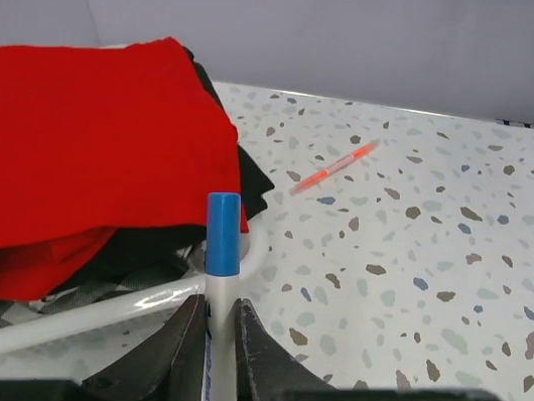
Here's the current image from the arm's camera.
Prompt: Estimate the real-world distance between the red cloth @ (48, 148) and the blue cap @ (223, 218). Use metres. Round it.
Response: 0.19

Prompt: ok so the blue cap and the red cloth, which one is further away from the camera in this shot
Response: red cloth

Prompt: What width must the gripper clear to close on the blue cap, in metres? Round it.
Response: 0.01

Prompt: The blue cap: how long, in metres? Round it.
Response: 0.03

